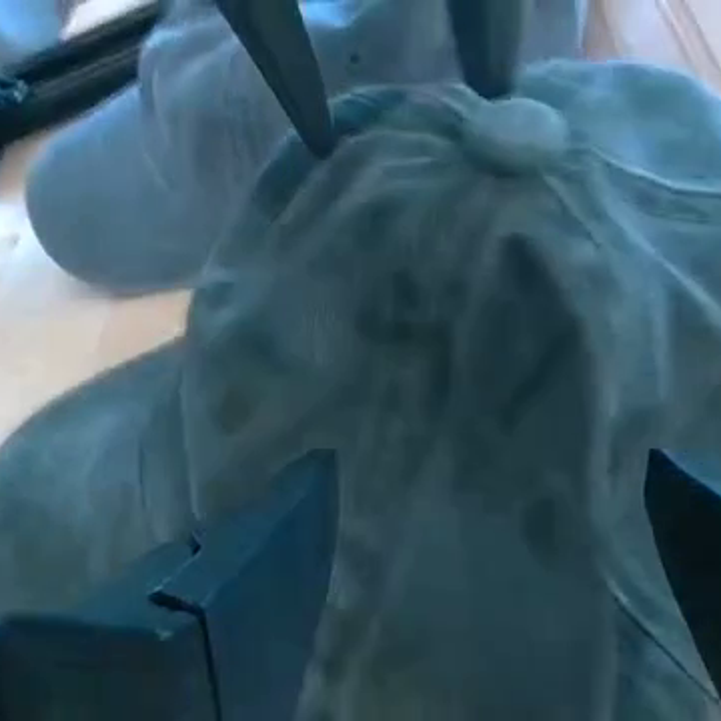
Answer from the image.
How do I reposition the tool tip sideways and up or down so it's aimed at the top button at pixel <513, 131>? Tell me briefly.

Translate 0.6 centimeters to the right and 5.3 centimeters up.

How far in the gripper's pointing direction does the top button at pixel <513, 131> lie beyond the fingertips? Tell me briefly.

I'd say 5.4 centimeters.

